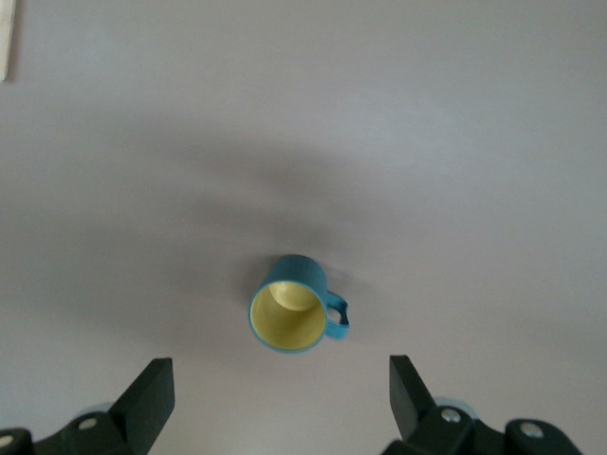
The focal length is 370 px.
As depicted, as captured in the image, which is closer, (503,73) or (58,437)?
(58,437)

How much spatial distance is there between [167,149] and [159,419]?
361mm

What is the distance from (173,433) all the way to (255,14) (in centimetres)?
56.4

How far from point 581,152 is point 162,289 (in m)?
0.522

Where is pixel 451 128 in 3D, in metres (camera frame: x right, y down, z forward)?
(0.161, -0.111, 0.404)

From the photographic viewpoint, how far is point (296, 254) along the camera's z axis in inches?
17.82

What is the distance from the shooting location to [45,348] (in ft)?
1.687

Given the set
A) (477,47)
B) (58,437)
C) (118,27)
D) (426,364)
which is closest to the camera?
(58,437)

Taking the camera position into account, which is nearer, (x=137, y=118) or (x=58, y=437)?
(x=58, y=437)

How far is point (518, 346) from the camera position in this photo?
0.453m

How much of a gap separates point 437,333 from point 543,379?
14.9 centimetres

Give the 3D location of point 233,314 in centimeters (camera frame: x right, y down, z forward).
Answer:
(-9.4, 11.1, 47.8)

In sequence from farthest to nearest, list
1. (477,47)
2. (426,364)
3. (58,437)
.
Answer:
(426,364) > (477,47) > (58,437)

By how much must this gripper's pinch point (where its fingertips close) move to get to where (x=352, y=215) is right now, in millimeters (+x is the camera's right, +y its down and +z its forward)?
(66, -76, 271)

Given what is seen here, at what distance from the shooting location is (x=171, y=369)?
149mm

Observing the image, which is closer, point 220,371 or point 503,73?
point 503,73

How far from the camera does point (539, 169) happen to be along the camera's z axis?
40.5 cm

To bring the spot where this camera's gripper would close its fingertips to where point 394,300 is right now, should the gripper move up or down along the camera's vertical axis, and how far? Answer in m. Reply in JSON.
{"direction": "down", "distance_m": 0.029}

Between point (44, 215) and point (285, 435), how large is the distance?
1.438 feet

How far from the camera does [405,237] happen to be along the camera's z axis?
43.5cm

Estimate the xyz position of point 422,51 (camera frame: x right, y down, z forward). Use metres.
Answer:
(0.124, -0.189, 0.389)

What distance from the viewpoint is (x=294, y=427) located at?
50.8 cm

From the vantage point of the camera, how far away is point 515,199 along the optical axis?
0.415 metres

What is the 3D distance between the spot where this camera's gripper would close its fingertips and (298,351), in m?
0.224

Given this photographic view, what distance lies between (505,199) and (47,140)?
1.805ft

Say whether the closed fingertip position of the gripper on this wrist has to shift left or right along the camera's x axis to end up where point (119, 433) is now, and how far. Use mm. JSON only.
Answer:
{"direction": "left", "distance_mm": 43}

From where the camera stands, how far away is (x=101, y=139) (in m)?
0.441
